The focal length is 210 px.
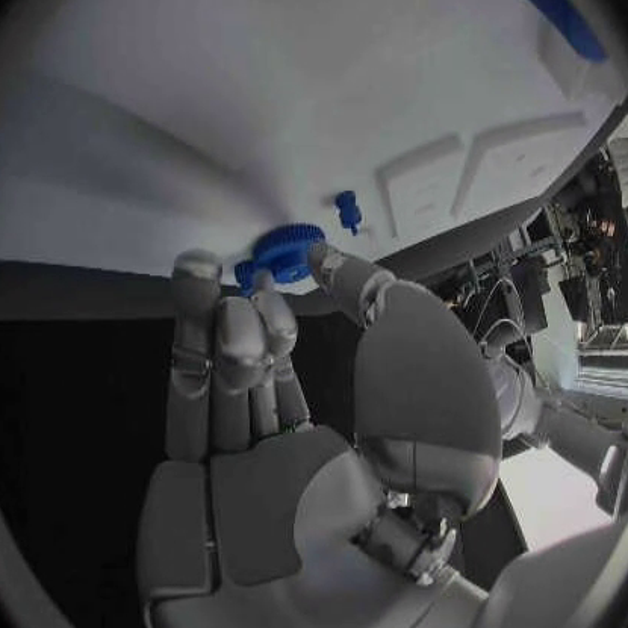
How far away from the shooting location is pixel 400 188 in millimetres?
111

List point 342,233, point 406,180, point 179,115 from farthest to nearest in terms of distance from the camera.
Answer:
point 342,233 → point 406,180 → point 179,115

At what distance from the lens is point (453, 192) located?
129 mm

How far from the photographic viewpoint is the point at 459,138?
0.082 metres

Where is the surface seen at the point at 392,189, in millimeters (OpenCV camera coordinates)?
(48, -61, 111)

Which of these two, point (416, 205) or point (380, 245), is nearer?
point (416, 205)

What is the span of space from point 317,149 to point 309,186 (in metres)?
0.024

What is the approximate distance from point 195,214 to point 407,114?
0.364ft

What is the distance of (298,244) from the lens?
136mm

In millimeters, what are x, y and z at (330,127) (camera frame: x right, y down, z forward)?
(7, -62, 71)

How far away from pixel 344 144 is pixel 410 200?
71 millimetres

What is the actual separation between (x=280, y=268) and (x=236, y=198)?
0.185ft

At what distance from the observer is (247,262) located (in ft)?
0.531

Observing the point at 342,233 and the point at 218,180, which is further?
the point at 342,233

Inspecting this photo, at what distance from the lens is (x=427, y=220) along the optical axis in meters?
0.170

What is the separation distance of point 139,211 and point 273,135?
0.232ft

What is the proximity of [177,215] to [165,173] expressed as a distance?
28 mm

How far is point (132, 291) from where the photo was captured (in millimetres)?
141

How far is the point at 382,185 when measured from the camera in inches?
4.60

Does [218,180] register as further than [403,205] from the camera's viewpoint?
No

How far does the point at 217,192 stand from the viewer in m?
0.086

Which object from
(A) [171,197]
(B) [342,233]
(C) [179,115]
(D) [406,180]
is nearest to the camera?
(C) [179,115]

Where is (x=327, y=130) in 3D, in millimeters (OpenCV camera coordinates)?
(6, -61, 72)
